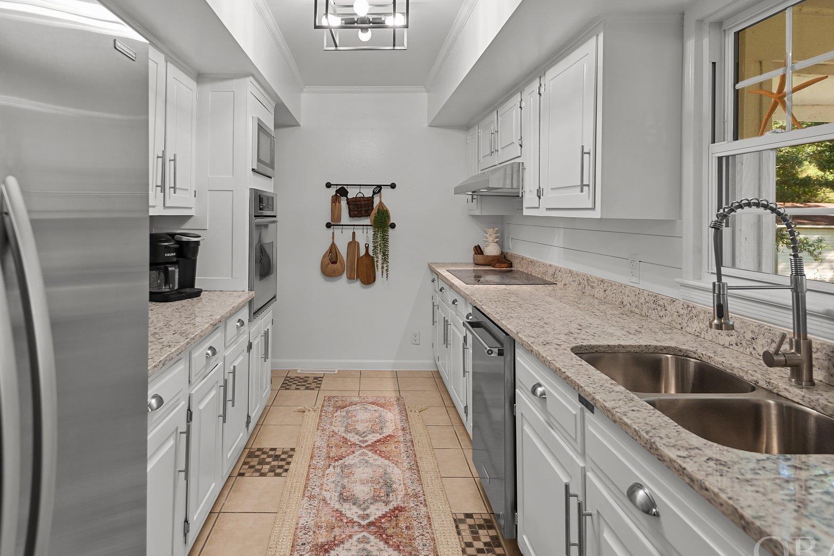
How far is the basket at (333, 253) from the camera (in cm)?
409.5
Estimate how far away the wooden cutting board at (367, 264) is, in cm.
410.2
